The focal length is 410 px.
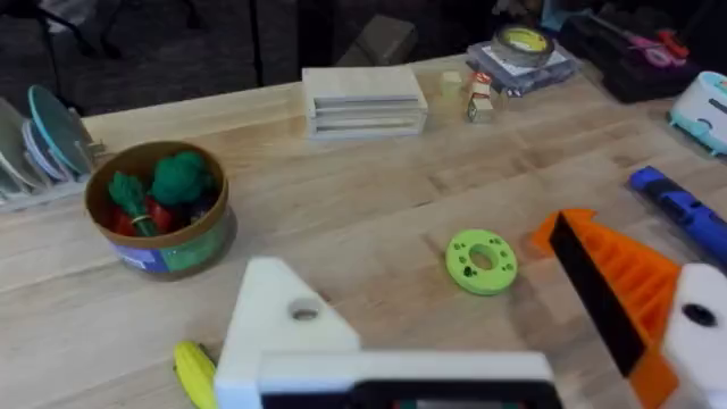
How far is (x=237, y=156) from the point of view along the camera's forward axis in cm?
60.7

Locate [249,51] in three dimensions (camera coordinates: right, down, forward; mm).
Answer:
(-603, -854, 2250)

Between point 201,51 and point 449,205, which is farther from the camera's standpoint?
point 201,51

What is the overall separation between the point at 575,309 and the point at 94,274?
22.49 inches

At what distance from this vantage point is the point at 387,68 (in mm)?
688

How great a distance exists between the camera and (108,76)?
2005 mm

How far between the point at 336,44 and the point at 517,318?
2.219 meters

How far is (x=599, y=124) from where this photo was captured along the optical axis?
2.442ft

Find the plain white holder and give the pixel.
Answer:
[284, 324]

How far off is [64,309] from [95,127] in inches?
11.49

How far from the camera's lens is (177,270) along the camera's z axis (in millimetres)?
485

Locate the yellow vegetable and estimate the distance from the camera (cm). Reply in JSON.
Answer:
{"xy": [195, 373], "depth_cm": 39.2}

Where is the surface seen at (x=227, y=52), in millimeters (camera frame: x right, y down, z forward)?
(-713, -839, 2227)

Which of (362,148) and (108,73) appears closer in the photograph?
(362,148)

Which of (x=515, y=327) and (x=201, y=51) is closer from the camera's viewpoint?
(x=515, y=327)

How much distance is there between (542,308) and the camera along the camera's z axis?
0.506 meters

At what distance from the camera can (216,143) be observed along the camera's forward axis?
617 mm

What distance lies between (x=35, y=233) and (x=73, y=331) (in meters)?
0.148

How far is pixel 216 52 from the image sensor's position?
221.7cm
